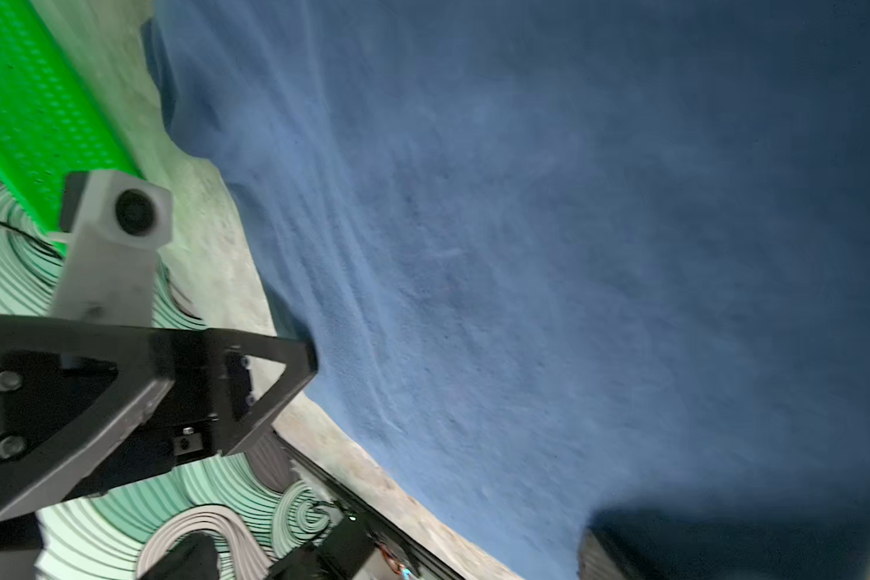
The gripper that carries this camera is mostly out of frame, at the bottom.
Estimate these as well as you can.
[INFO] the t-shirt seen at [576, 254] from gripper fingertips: 8 cm.
